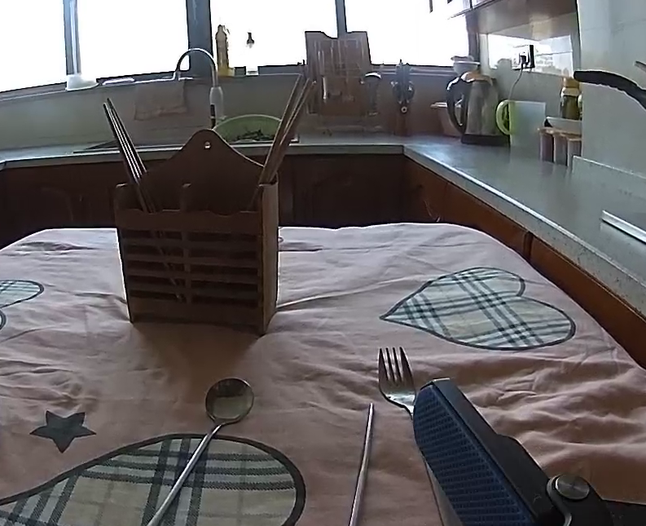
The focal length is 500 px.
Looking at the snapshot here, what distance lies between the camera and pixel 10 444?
0.275 metres

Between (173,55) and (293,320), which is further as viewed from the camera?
(173,55)

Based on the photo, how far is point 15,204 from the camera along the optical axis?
1.574 metres

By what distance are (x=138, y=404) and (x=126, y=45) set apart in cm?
226.0

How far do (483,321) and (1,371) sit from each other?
0.448m

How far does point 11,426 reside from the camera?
0.290 m

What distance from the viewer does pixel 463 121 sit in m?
1.656

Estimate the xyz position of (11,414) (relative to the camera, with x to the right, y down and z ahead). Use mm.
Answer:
(-220, 116, 303)

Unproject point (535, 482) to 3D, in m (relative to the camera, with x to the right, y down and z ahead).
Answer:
(0.040, 0.038, 0.078)

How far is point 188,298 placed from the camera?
465 mm

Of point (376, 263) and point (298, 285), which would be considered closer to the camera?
point (298, 285)

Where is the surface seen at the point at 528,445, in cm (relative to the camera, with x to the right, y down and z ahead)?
(13.9, 11.6, 29.3)

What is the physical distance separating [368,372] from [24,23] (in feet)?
8.456

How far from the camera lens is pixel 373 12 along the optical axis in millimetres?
2136

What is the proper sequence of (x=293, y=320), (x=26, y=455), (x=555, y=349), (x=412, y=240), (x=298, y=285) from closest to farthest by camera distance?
(x=26, y=455)
(x=555, y=349)
(x=293, y=320)
(x=298, y=285)
(x=412, y=240)

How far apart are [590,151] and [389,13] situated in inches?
57.64

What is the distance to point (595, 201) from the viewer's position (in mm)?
783

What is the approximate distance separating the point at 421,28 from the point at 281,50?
67.8cm

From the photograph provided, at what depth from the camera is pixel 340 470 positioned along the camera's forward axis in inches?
11.43

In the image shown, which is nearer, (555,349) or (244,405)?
(244,405)

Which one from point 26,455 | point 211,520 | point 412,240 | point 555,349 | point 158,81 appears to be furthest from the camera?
point 158,81

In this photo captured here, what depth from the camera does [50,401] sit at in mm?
328

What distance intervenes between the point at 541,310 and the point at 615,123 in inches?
26.00
